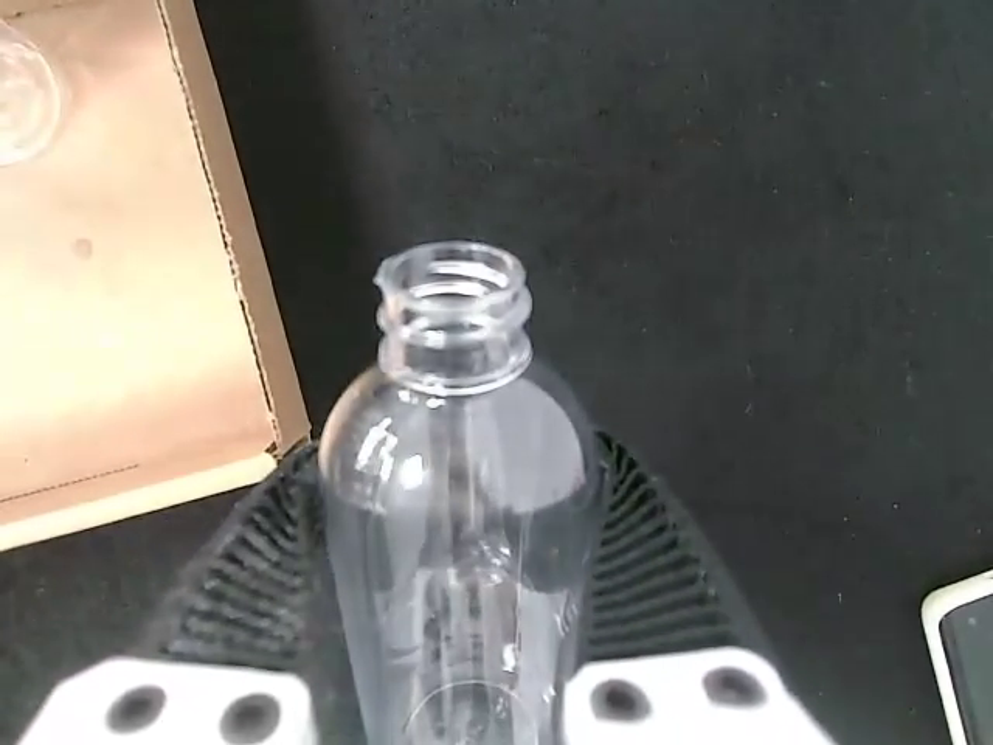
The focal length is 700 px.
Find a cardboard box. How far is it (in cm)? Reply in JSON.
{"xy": [149, 396], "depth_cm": 21.5}
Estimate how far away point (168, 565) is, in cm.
22.0
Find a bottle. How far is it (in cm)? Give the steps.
Location: (460, 464)
Opposite edges: (326, 493), (599, 493)
Size in the image = 599 - 326 = 273 px
Actual size ≈ 4.5 cm
Depth = focal length * actual size / size in the image = 700 * 4.5 / 273 = 11.5 cm
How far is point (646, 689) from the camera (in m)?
0.078
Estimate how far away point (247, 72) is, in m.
0.216
